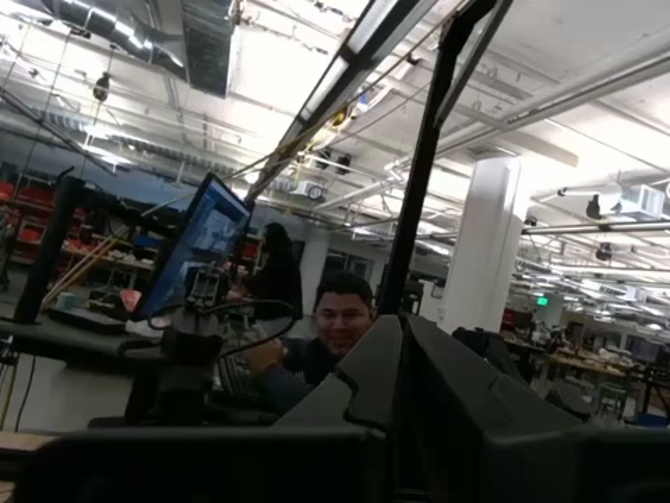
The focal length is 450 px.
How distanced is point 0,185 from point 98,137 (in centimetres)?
107.9

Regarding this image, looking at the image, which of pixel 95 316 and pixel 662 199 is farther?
pixel 662 199

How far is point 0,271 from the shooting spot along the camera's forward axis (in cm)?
483.6

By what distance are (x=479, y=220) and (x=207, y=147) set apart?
3124 mm

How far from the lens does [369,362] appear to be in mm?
78

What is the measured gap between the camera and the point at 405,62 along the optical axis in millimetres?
3180

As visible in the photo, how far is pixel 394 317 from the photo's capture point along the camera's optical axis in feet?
0.34

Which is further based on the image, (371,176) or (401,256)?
(371,176)

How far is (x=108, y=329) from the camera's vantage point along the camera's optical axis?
4.160 feet

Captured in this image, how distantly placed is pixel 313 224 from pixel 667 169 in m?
3.53

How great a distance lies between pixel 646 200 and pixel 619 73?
191.6 cm

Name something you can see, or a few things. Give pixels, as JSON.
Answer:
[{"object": "person", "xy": [346, 315]}]

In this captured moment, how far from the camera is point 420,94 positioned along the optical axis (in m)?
3.55

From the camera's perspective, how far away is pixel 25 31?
4305 mm

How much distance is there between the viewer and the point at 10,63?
4.78 m

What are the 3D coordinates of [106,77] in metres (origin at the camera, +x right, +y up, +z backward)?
(-2.327, 1.779, -4.771)

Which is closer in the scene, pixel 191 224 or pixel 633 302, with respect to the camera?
pixel 191 224

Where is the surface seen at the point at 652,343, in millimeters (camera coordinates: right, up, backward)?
(3734, -1075, -5047)
